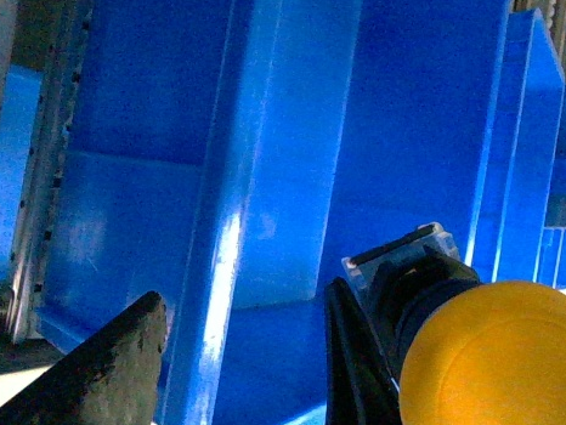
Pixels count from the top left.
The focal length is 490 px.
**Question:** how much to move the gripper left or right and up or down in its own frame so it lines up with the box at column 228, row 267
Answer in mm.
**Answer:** 42mm left / 50mm down.

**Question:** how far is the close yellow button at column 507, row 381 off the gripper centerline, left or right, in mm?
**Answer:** 21mm right.

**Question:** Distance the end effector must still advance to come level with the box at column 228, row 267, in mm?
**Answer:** 76mm.

